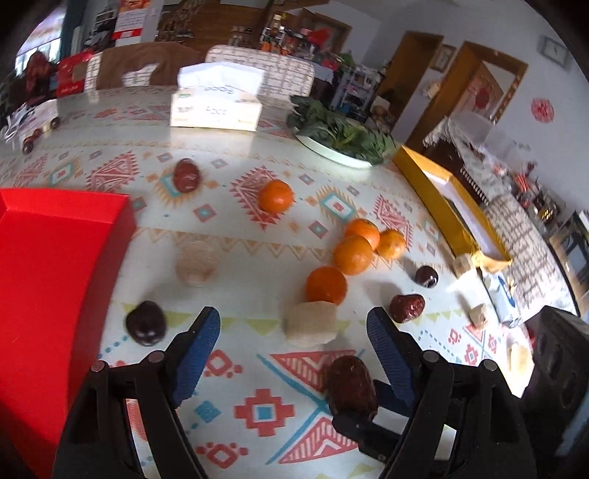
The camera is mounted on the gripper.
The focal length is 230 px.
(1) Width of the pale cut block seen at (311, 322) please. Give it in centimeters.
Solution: About 3.3 cm.
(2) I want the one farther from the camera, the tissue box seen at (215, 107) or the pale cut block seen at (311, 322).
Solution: The tissue box.
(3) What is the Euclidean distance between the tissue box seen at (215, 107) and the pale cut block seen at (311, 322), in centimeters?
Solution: About 31.7 cm.
